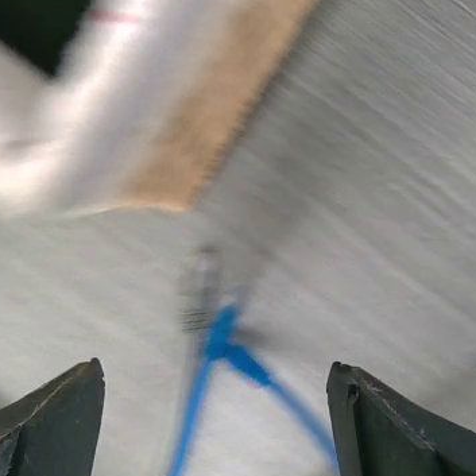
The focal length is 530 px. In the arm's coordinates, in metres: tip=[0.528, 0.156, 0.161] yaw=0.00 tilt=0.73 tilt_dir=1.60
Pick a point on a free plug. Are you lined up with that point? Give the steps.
Free plug: at (200, 286)
Going straight down, the gripper lands at: (230, 308)
Gap right in the picture ≈ -0.017 m
Gap up in the picture ≈ 0.012 m
Picture right, in the arm's axes = (cos(yaw), sin(yaw)) = (cos(0.00), sin(0.00)) = (1.000, 0.000)
Picture up, in the arm's axes = (-sin(yaw), cos(yaw)) = (0.000, 1.000)
Move = gap right × picture right + gap up × picture up = -0.017 × (1.000, 0.000) + 0.012 × (0.000, 1.000) = (-0.017, 0.012) m
Goal = tip + move = (0.528, 0.156) + (-0.017, 0.012) = (0.511, 0.168) m
Distance to move = √((-0.017)² + 0.012²) = 0.021 m
Lined up (within 0.02 m)? 0.021 ≥ 0.02, so no
